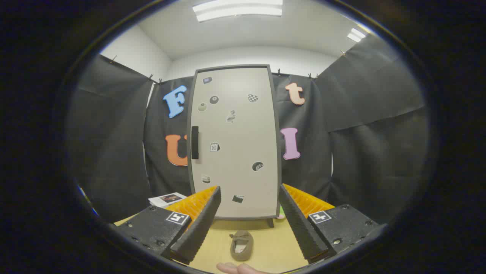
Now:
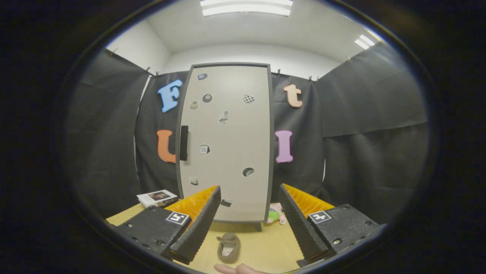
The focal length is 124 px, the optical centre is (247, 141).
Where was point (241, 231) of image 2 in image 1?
[254, 227]
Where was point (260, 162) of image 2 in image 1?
[268, 158]
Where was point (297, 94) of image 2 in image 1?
[299, 92]
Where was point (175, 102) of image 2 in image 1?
[181, 108]
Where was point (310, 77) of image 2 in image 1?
[309, 75]
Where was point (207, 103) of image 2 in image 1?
[214, 104]
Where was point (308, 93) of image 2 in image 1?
[309, 90]
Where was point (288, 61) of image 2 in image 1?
[287, 61]
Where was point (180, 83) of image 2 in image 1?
[185, 89]
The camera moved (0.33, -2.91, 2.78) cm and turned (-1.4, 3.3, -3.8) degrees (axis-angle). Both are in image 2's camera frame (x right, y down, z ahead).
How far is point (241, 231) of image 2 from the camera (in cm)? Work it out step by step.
Match in image 1: (254, 227)
Lens distortion: too large to triangulate
Estimated depth ≈ 47.6 cm
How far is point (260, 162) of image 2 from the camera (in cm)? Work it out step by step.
Match in image 1: (268, 158)
Lens distortion: small
With the camera's turn undone = (268, 158) rotated by (1.4, -3.3, 3.8) degrees = (260, 156)
Parallax in y = 156 − 162 = -6 px, too small to triangulate
Estimated depth ≈ 47.4 cm
